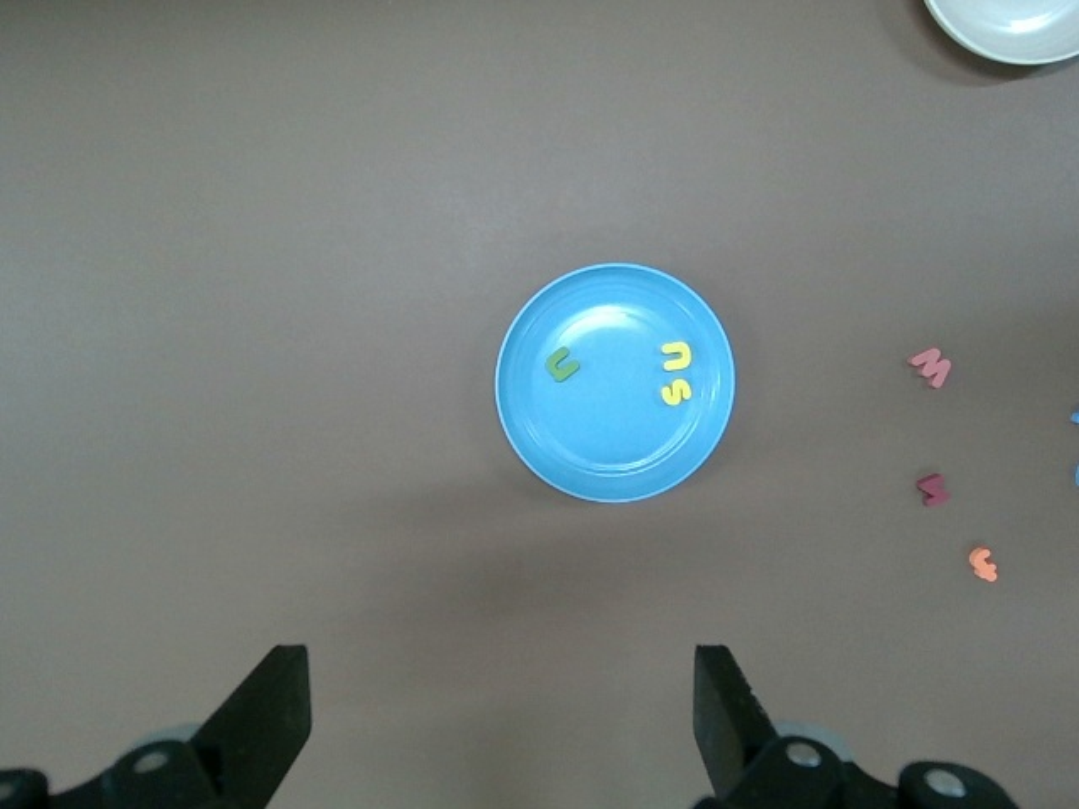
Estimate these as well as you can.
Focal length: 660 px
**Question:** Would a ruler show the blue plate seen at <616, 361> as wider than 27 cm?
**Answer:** no

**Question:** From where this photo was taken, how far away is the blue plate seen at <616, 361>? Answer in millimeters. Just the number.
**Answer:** 554

